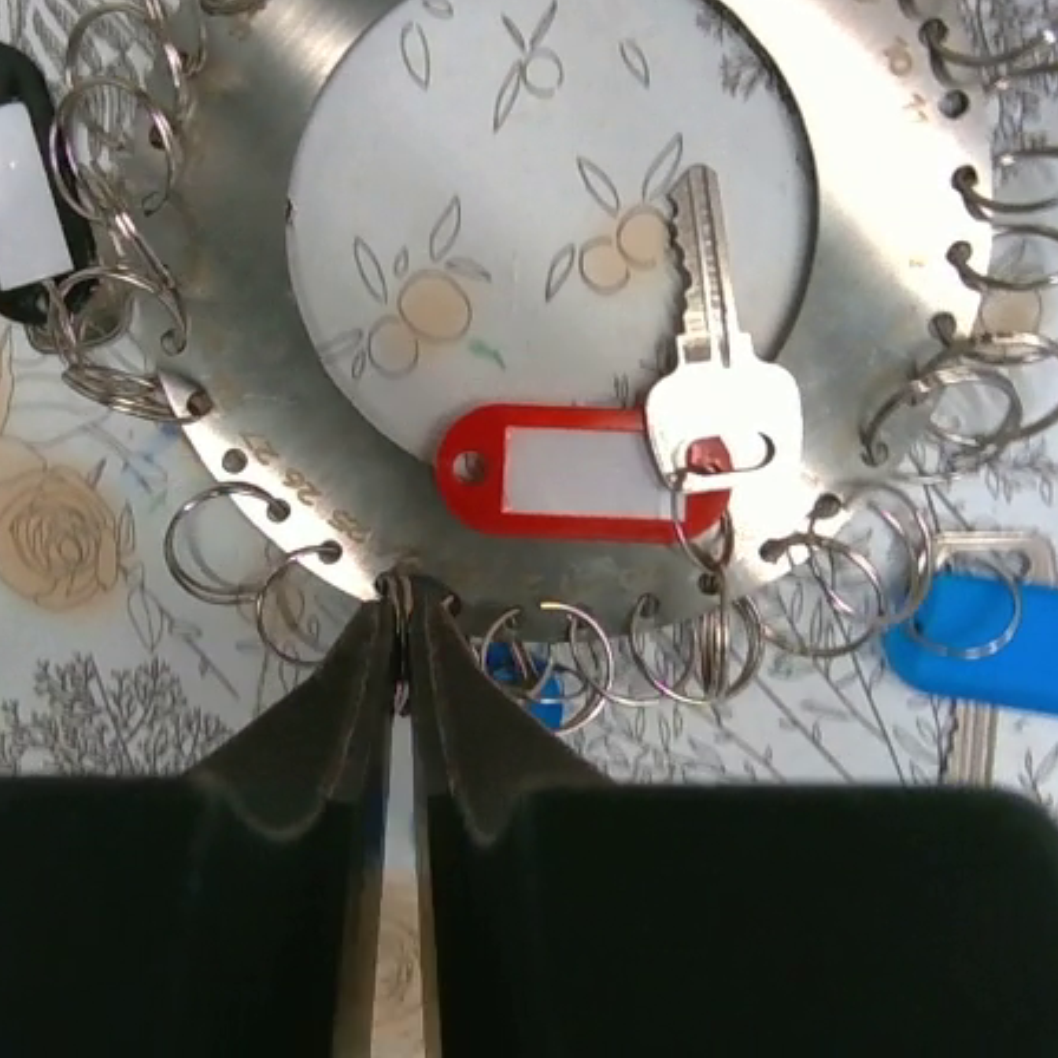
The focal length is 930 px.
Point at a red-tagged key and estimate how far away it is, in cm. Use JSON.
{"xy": [520, 468], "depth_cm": 15.8}
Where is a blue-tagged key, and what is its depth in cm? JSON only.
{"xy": [1009, 643], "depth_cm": 15.4}
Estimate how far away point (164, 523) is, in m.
0.17
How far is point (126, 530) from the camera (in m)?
0.17
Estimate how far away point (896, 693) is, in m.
0.16
